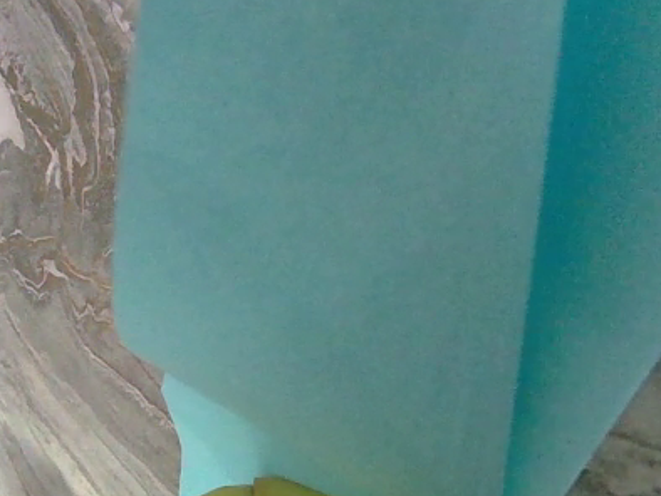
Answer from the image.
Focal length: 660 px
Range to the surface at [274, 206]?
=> Maybe 0.079 m.
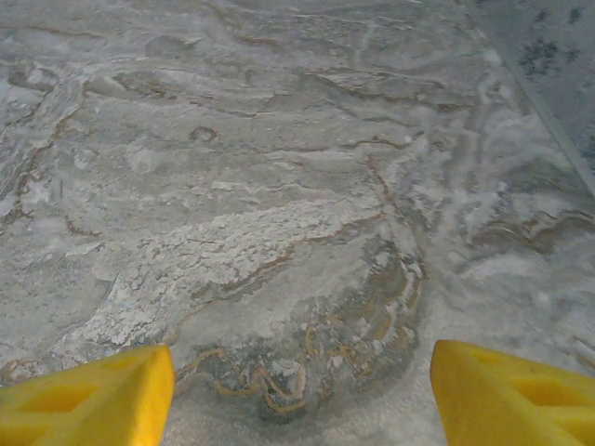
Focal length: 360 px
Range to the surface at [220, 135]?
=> Maybe 0.209 m.
